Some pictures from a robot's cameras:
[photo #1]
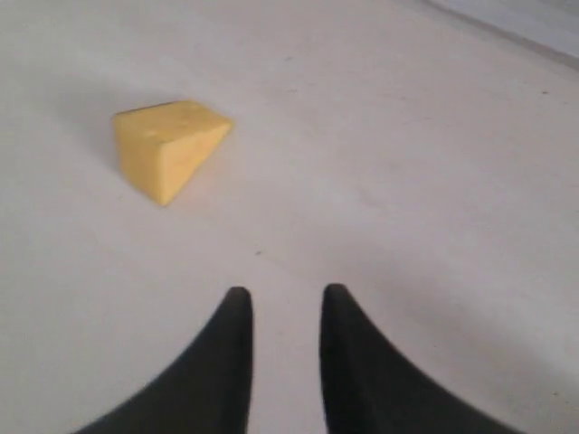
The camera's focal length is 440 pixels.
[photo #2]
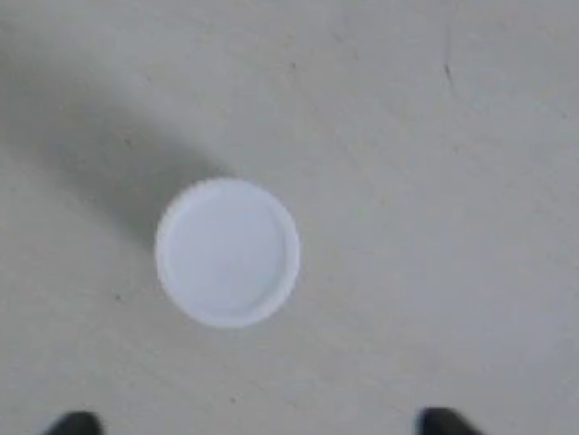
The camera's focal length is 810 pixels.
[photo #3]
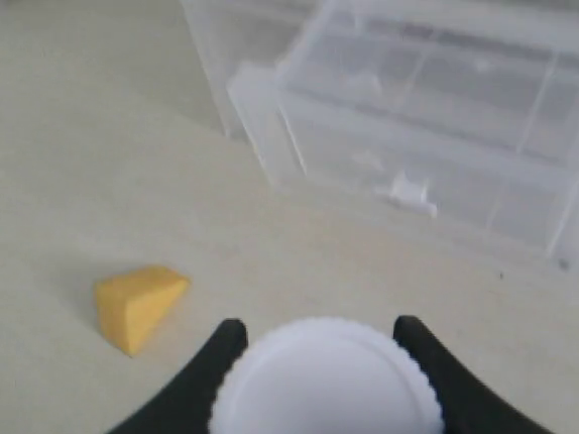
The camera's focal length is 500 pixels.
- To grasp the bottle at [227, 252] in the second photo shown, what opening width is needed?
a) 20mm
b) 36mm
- b
